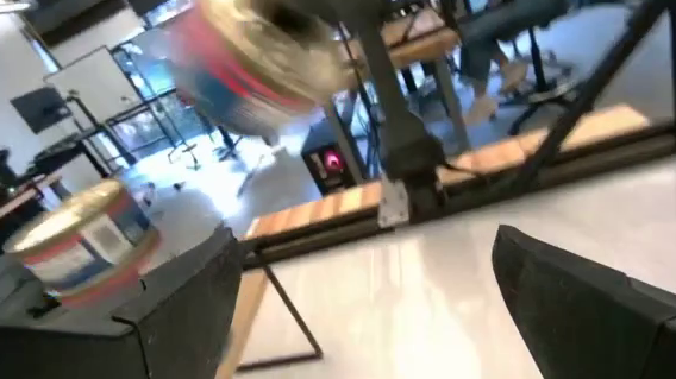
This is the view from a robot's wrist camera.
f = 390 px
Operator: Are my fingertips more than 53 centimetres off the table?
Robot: No.
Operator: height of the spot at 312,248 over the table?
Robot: Relative to the table, the height of the spot at 312,248 is 0.0 centimetres.
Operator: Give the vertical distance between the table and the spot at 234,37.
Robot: The spot at 234,37 is 37.4 centimetres above the table.
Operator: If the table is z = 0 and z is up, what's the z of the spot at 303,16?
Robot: The spot at 303,16 is 36.7 centimetres above the table.
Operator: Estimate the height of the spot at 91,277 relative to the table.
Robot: Relative to the table, the height of the spot at 91,277 is 27.8 centimetres.
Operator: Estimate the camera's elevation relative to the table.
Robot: The lens's height over the table is 38.0 centimetres.
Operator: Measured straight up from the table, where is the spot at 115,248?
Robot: Relative to the table, the height of the spot at 115,248 is 28.5 centimetres.
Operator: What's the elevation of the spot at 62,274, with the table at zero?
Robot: Relative to the table, the height of the spot at 62,274 is 29.0 centimetres.
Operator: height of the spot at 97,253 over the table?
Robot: Relative to the table, the height of the spot at 97,253 is 28.9 centimetres.
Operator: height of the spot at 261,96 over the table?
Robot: Relative to the table, the height of the spot at 261,96 is 35.0 centimetres.
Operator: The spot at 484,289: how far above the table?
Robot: The spot at 484,289 is 0.0 centimetres above the table.
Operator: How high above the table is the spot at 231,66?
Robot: Measured up from the table, the spot at 231,66 is at 36.5 centimetres.
